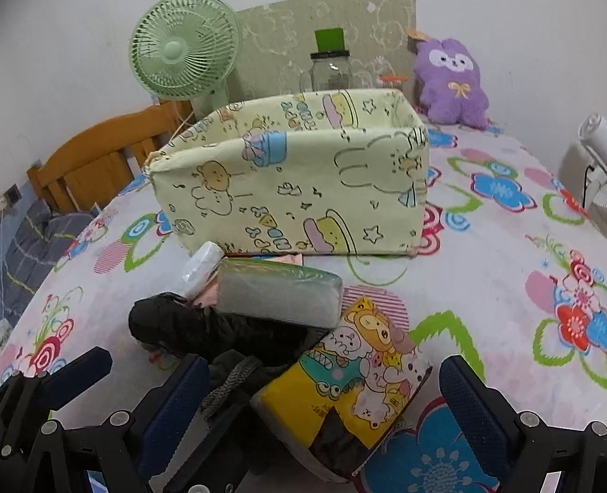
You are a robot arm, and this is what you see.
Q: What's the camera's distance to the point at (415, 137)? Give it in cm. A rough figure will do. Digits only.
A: 14
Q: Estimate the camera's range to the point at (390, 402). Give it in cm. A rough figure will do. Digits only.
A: 10
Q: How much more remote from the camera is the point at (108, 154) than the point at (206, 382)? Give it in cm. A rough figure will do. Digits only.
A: 63
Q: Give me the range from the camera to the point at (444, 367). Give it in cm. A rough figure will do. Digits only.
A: 10
